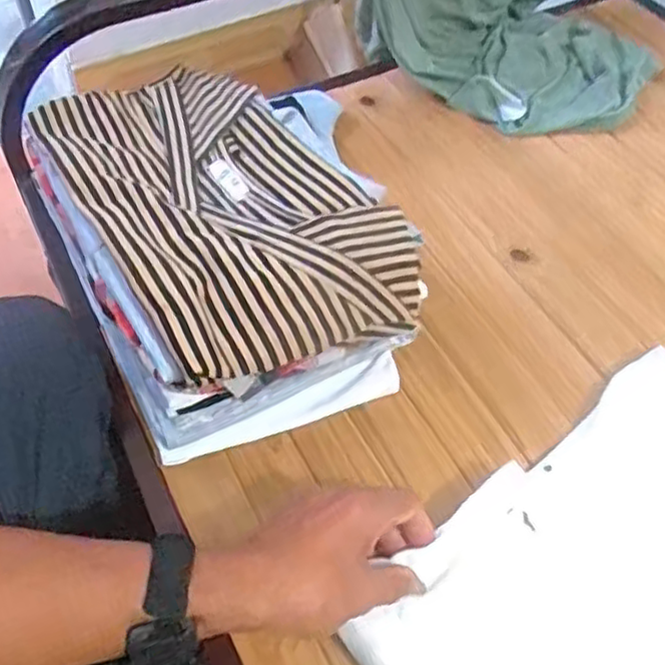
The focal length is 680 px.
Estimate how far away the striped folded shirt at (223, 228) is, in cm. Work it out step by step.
Edges: (30, 114), (414, 329)
Actual span ≈ 34.7 cm
Span in pixels = sqrt((414 - 30)^2 + (329 - 114)^2) = 440 px
Depth = focal length * actual span / span in pixels = 680 * 34.7 / 440 = 53.6 cm
